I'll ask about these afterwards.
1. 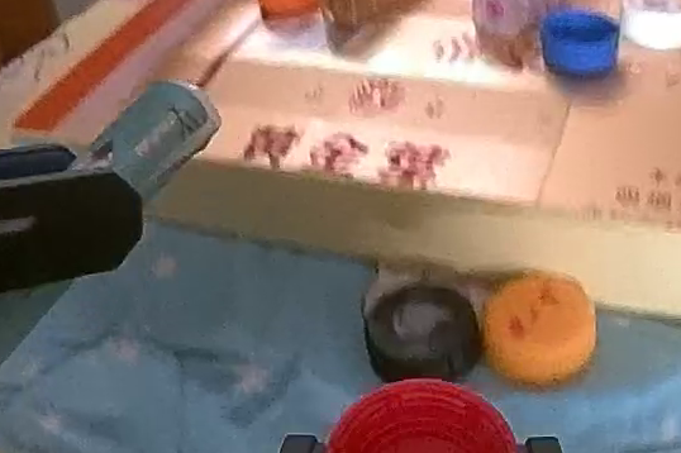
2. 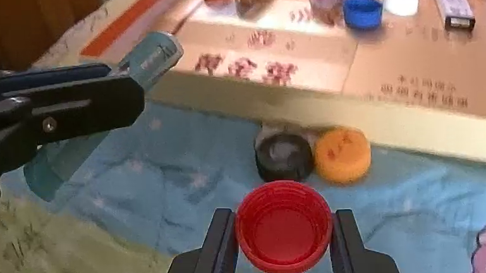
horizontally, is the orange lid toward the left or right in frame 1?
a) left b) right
b
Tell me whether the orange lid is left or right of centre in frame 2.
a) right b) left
a
